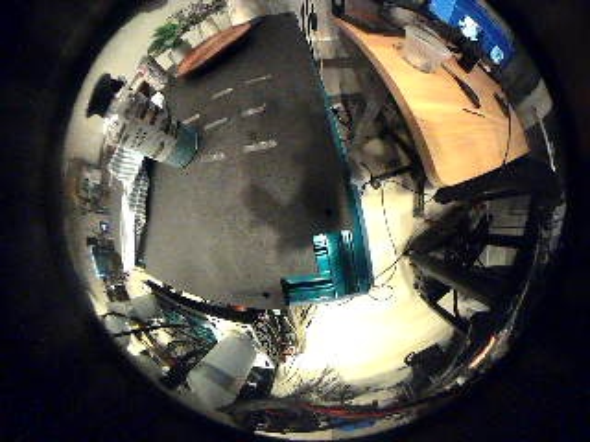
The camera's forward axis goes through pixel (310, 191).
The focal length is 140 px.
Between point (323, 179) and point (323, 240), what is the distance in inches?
2.84

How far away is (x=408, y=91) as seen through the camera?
0.19 metres

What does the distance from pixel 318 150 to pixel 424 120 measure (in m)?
0.19

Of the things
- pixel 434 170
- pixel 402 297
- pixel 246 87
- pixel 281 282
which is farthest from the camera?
pixel 402 297

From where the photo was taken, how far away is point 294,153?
0.17 meters

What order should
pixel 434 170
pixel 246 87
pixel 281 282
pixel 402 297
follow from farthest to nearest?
pixel 402 297, pixel 246 87, pixel 434 170, pixel 281 282

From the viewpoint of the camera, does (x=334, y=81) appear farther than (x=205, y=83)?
Yes

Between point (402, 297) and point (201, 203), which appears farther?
point (402, 297)

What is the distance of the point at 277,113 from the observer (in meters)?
0.18

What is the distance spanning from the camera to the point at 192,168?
0.18 meters

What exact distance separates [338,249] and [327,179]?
0.09 m

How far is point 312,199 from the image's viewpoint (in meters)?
0.15

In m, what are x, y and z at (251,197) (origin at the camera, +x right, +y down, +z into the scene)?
(-0.075, 0.015, 0.161)

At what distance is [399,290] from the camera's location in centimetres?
79.3

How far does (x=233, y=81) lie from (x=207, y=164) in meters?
0.17

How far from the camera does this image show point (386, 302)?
2.574ft

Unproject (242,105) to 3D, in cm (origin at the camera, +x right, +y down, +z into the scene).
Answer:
(-11.3, -12.8, 18.8)

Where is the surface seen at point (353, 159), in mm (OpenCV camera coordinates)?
(297, -196, 994)

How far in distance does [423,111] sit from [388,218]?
34.52 inches

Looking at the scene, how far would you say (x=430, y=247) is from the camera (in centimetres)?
66.6

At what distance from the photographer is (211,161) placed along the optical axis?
175 millimetres

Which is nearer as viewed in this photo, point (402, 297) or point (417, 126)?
point (417, 126)

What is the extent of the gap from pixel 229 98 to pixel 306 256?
0.28 m
